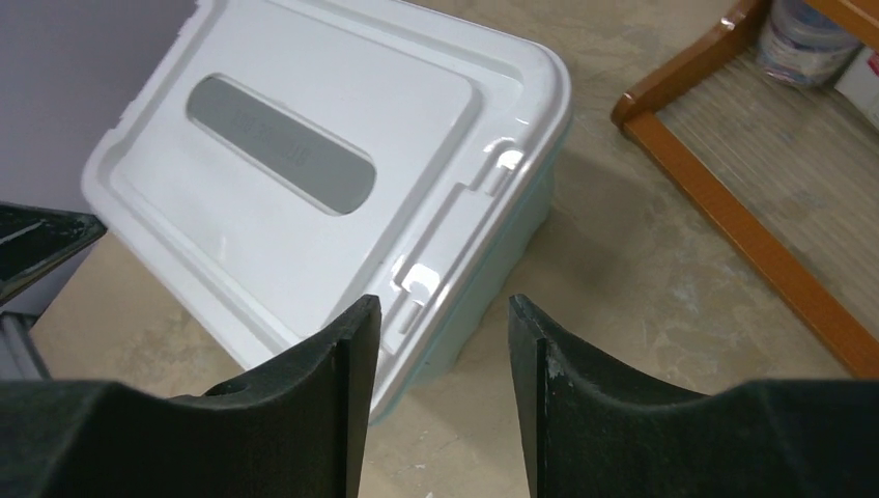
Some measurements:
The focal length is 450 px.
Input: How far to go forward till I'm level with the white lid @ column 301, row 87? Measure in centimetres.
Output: 15.3cm
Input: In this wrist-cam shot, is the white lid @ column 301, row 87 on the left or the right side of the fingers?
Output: left
